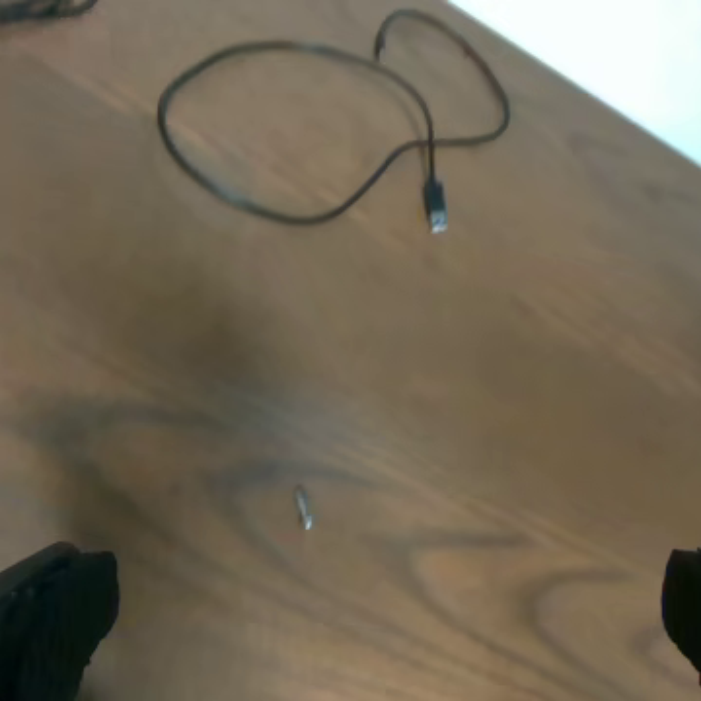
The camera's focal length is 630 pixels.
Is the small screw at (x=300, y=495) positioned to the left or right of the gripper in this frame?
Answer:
Left.
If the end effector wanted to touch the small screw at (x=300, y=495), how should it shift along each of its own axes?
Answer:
2.1 inches left, 6.4 inches down, 8.7 inches forward.
